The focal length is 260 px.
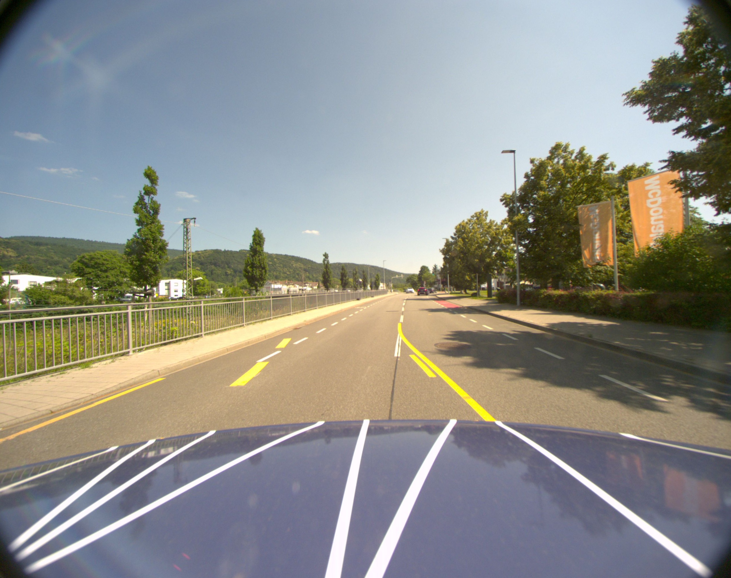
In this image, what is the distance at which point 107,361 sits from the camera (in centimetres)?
603

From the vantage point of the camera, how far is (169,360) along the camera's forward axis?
6403 millimetres

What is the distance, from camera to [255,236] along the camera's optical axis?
52.4 feet

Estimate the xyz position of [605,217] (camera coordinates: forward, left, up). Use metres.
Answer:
(14.13, -13.12, 4.08)

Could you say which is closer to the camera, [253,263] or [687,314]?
[687,314]

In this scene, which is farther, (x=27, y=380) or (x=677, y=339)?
(x=677, y=339)

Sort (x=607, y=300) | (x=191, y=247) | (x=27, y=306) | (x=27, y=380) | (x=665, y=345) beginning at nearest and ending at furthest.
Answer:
(x=27, y=380), (x=665, y=345), (x=607, y=300), (x=191, y=247), (x=27, y=306)

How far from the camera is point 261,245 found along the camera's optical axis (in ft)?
52.4

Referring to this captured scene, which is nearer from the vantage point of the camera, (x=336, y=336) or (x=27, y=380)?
(x=27, y=380)

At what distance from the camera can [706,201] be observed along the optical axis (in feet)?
21.0

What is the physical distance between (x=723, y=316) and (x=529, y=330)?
13.9ft

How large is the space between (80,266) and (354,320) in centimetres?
9396

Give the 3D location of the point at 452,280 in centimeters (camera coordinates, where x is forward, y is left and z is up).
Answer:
(4958, -1658, 218)

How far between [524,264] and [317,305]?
15.0m

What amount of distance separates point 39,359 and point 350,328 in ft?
27.7

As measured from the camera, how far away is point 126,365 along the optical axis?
20.2ft

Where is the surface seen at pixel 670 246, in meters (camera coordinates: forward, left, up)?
(8.99, -10.64, 1.58)

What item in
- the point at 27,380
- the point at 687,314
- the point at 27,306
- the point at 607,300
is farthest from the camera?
the point at 27,306

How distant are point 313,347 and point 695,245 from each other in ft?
39.7

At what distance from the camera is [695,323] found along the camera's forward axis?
6.94 meters

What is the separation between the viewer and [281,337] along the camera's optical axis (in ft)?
32.5

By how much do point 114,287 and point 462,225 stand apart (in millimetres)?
92074

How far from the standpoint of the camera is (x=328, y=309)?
68.7 feet
